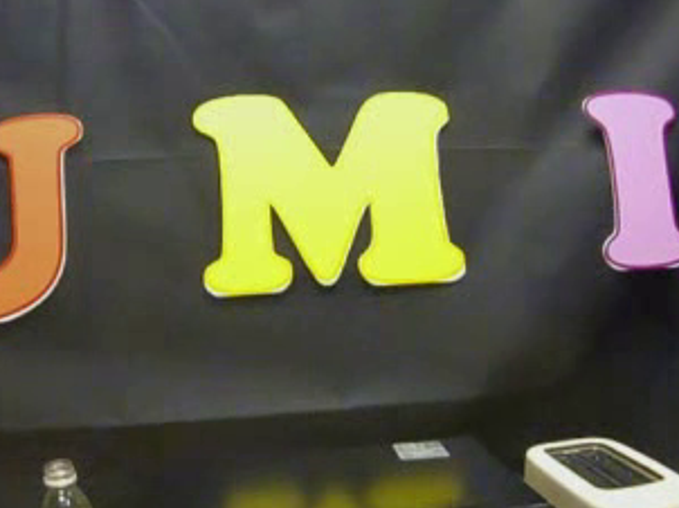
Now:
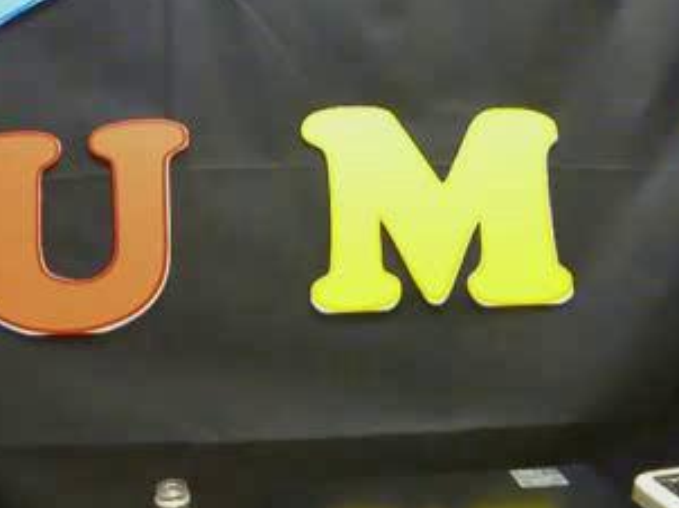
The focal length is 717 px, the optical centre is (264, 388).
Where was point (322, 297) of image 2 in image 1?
[215, 282]
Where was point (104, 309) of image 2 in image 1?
[4, 299]
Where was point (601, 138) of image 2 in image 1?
[495, 118]
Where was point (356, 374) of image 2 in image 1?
[249, 355]
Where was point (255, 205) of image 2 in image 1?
[148, 194]
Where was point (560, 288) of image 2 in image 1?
[452, 267]
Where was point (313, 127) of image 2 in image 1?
[205, 116]
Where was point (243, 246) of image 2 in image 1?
[137, 233]
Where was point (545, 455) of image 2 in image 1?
[434, 429]
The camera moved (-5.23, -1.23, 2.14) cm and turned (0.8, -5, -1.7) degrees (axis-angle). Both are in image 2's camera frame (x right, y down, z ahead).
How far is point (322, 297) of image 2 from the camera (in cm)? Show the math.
In image 1: (215, 282)
Lens distortion: too large to triangulate
Depth ≈ 85.4 cm
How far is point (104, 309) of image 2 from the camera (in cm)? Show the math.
In image 1: (4, 299)
Lens distortion: too large to triangulate
Depth ≈ 84.6 cm
